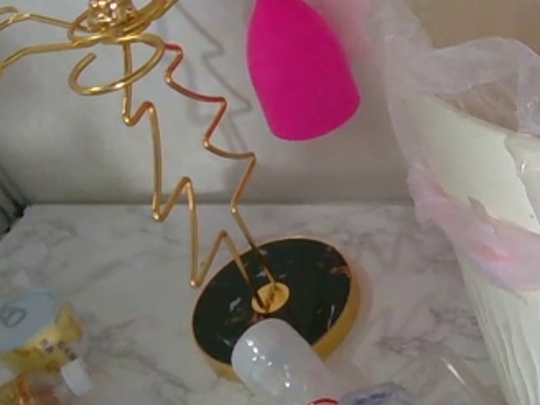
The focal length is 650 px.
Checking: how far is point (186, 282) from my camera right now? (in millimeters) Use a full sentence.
The distance between the lens and point (186, 282) is 674mm.

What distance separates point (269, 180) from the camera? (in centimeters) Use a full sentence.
Looking through the camera, point (269, 180) is about 73.3cm away.

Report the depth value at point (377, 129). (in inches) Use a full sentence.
Measured from the camera, point (377, 129) is 24.6in away.

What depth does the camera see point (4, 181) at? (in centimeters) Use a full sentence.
Looking through the camera, point (4, 181) is about 93.7cm away.

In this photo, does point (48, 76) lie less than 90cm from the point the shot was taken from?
yes

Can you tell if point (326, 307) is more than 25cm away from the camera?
yes

